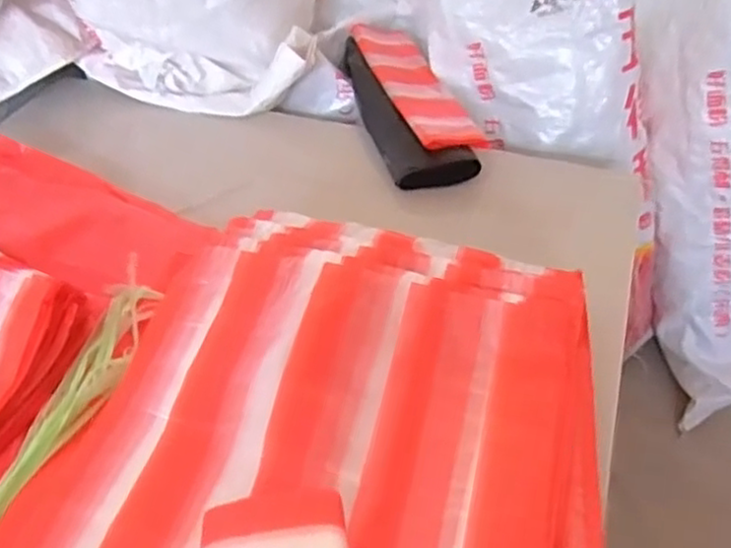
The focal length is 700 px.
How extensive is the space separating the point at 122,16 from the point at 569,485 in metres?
0.688

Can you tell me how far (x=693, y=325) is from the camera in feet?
3.268

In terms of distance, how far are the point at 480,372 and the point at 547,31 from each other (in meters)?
0.475

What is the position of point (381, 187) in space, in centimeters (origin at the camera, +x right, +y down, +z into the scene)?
(1.9, -10.1, 81.9)

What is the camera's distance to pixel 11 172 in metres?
0.759

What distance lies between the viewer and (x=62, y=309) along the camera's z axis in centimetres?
54.4

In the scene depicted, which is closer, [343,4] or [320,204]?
[320,204]

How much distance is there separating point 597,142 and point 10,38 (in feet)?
2.312

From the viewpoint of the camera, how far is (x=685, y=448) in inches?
40.20

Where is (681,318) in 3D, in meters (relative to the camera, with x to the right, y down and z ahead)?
(0.454, 0.064, 1.006)

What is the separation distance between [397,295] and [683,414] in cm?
69.3

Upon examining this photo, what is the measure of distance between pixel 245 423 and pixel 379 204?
397 mm

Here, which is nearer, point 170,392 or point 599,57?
point 170,392

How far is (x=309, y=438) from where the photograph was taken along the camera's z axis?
1.530 ft

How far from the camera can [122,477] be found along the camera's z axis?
1.508 feet

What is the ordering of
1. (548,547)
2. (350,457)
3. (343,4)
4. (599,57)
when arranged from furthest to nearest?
(343,4) > (599,57) > (350,457) > (548,547)

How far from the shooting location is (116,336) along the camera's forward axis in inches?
21.99

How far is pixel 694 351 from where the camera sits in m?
1.008

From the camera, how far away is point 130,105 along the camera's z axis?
947mm

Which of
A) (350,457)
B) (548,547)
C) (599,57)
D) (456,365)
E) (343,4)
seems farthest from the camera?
(343,4)

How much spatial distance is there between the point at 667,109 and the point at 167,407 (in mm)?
722

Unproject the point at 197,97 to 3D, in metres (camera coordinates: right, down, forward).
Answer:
(-0.213, -0.225, 0.889)

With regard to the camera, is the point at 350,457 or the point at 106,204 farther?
the point at 106,204
